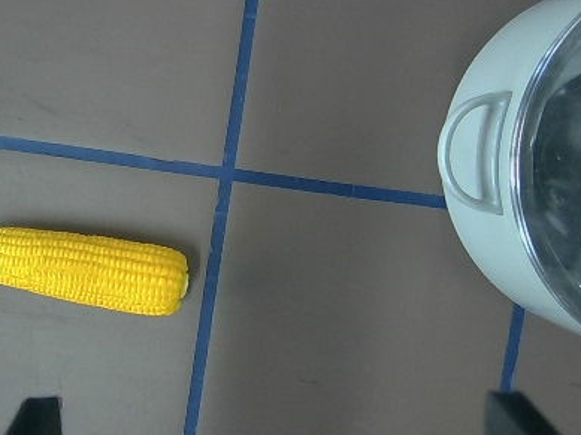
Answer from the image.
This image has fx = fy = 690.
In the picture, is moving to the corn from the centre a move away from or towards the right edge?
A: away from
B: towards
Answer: A
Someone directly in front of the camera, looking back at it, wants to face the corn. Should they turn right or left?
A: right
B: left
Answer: A
